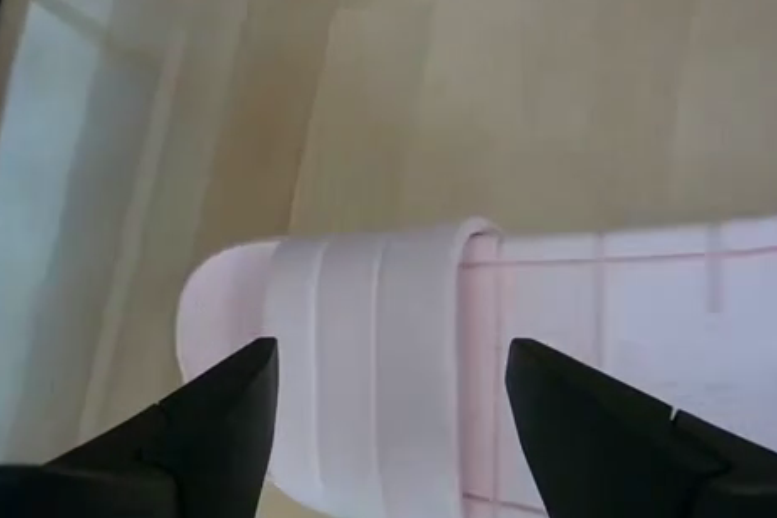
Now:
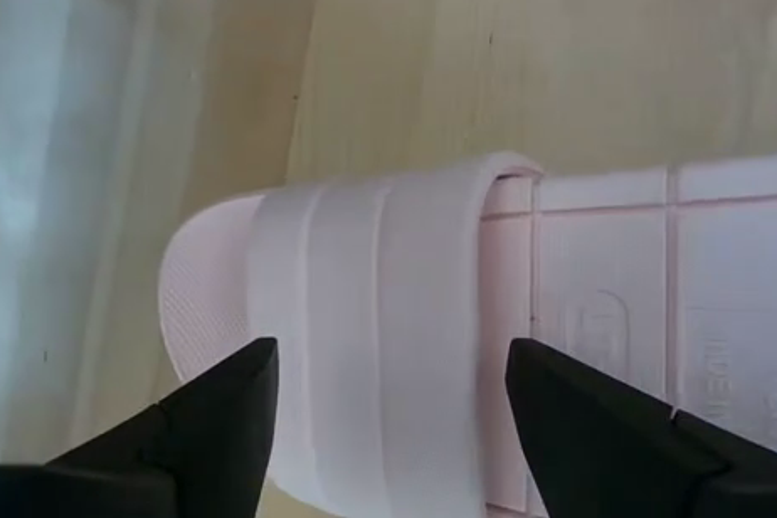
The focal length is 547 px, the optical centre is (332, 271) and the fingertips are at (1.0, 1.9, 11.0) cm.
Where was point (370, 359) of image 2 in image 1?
[368, 378]
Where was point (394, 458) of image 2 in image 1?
[386, 456]
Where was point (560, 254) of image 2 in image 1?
[519, 295]
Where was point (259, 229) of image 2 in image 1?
[277, 269]
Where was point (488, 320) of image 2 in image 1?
[465, 346]
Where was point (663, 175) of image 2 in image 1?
[593, 239]
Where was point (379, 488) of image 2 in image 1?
[372, 482]
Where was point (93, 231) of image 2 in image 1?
[105, 270]
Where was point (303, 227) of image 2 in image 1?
[314, 270]
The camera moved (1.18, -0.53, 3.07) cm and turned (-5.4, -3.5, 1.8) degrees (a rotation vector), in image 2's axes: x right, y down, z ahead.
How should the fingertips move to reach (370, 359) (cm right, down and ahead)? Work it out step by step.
Match in image 1: (368, 378)
Lens distortion: small
With the camera's turn undone = (368, 378) rotated by (5.4, 3.5, -1.8) degrees = (404, 324)
Shift in y = 324 - 359 = -35 px
Pixels from centre = 324 - 271 = 53 px
Depth = (focal length * move down - pixels from centre * move ahead) / shift = (547 * (-0.53) - 53 * 3.07) / (-35) = (-289.91 - 162.71) / (-35) = -452.62 / (-35) = 12.9 cm
Right of the camera = (x - centre x) * depth / focal length = (370 - 332) * 12.9 / 547 = 0.9 cm
Down from the camera = (y - centre y) * depth / focal length = (359 - 271) * 12.9 / 547 = 2.1 cm
Offset = (right, down, depth) - fingertips = (0.9, 2.1, 12.9) - (1.0, 1.9, 11.0) = (-0.1, 0.2, 1.9) cm
Between the fingers? no
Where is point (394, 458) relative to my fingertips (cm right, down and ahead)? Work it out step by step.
Match in image 1: (386, 456)
Lens distortion: small
With the camera's turn undone = (386, 456) rotated by (5.4, 3.5, -1.8) degrees = (423, 399)
Shift in y = 399 - 458 = -59 px
Pixels from centre = 399 - 271 = 128 px
Depth = (focal length * move down - pixels from centre * move ahead) / shift = (547 * (-0.53) - 128 * 3.07) / (-59) = (-289.91 - 392.96) / (-59) = -682.87 / (-59) = 11.6 cm
Right of the camera = (x - centre x) * depth / focal length = (394 - 332) * 11.6 / 547 = 1.3 cm
Down from the camera = (y - centre y) * depth / focal length = (458 - 271) * 11.6 / 547 = 4.0 cm
Offset = (right, down, depth) - fingertips = (1.3, 4.0, 11.6) - (1.0, 1.9, 11.0) = (0.3, 2.1, 0.6) cm
Between the fingers? no
